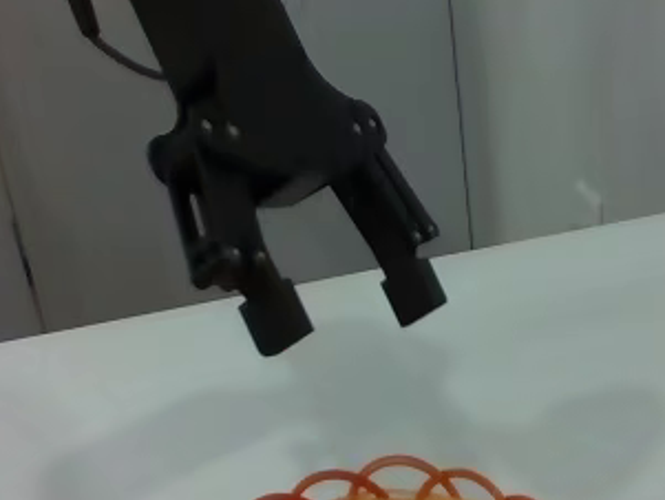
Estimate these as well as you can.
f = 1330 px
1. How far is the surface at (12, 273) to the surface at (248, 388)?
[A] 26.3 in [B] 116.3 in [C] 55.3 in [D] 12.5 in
C
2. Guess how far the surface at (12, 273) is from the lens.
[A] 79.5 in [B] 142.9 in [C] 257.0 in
A
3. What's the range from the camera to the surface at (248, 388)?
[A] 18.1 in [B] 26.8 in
B
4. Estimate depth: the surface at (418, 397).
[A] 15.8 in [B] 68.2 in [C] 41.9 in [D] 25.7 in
D
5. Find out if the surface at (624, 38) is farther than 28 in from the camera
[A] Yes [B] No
A
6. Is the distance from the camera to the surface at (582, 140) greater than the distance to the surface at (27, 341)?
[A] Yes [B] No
A
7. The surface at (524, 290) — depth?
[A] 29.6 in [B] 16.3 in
A
